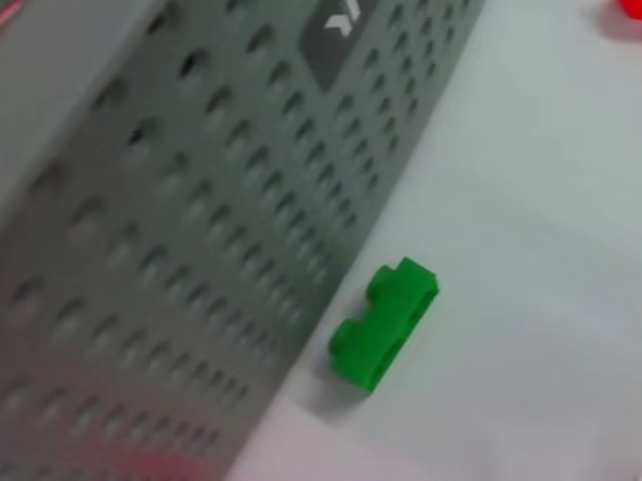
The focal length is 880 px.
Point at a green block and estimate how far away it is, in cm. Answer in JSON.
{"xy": [367, 346], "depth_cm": 20.8}
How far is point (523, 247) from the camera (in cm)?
22.9
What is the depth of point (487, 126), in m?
0.242
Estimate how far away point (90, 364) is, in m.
0.111
